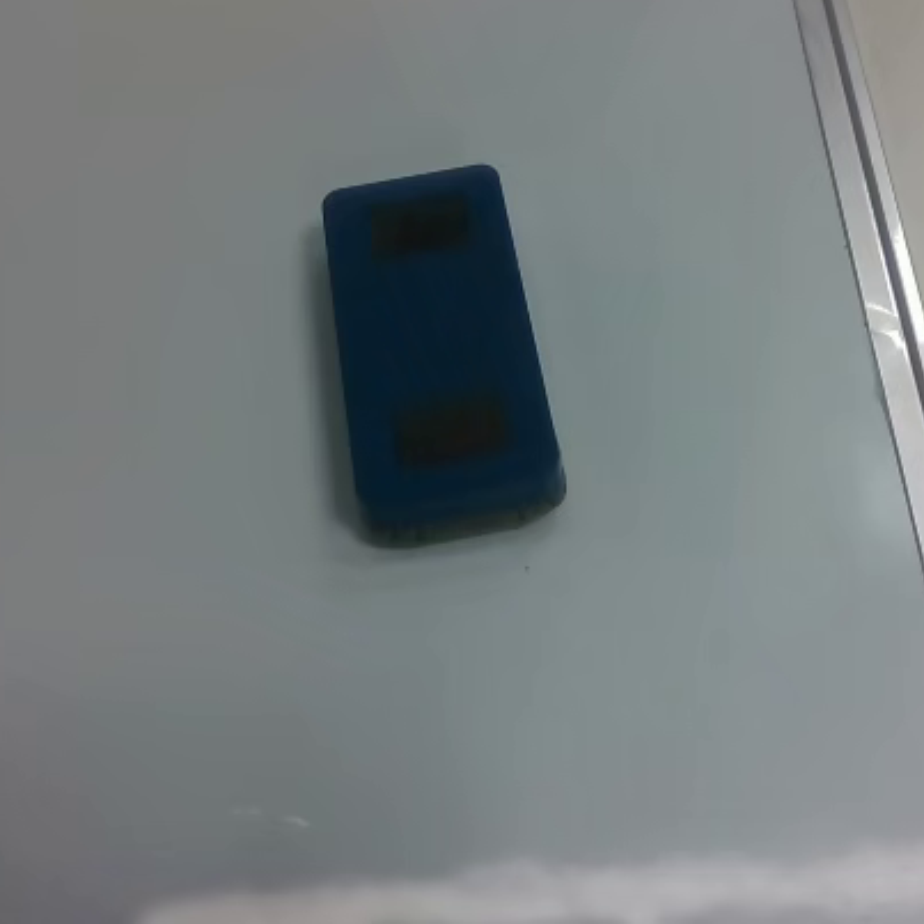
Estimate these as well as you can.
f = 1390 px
How far away from the viewer does the eraser sit?
approximately 398 mm
Confirm or deny: the eraser is wider than 70 mm. True or false?
false
